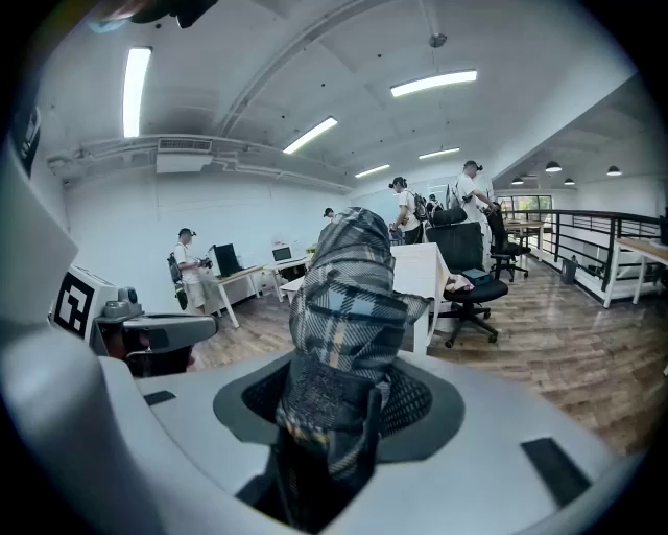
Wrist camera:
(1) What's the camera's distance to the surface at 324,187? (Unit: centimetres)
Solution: 609.5
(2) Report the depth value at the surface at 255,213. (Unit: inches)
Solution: 149.9
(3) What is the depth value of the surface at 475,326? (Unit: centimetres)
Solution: 123.6
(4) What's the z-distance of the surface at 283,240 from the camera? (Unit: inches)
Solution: 179.2
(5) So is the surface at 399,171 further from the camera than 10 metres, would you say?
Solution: No
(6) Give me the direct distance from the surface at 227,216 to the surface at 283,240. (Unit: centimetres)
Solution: 172.2
